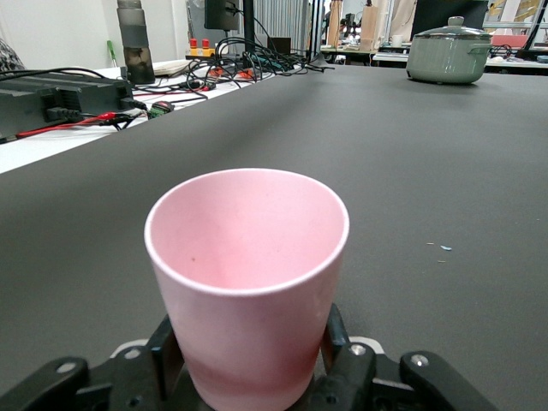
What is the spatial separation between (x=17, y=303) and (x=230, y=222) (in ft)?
0.452

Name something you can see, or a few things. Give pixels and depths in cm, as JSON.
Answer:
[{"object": "cup", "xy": [247, 258], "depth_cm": 15.9}]

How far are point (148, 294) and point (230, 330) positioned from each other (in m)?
0.116

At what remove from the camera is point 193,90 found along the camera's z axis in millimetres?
874

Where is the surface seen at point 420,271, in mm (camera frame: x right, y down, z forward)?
(95, 41, 218)

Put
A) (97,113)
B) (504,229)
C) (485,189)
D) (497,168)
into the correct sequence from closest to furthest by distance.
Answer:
(504,229)
(485,189)
(497,168)
(97,113)

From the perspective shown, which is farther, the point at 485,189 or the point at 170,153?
the point at 170,153

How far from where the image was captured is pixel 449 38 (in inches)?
39.63

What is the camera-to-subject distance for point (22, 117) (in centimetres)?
47.3

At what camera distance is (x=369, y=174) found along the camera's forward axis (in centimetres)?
36.9

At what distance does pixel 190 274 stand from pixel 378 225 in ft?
0.582

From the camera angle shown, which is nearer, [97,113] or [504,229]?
[504,229]

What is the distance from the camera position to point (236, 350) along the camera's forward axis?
0.101 m

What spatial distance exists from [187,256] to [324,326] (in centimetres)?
6.1

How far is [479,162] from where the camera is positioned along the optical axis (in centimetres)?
41.4

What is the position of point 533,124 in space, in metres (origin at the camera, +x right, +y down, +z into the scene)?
(0.472, -0.155, 0.604)

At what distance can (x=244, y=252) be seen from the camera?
0.157 m

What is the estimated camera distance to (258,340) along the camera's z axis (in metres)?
0.099
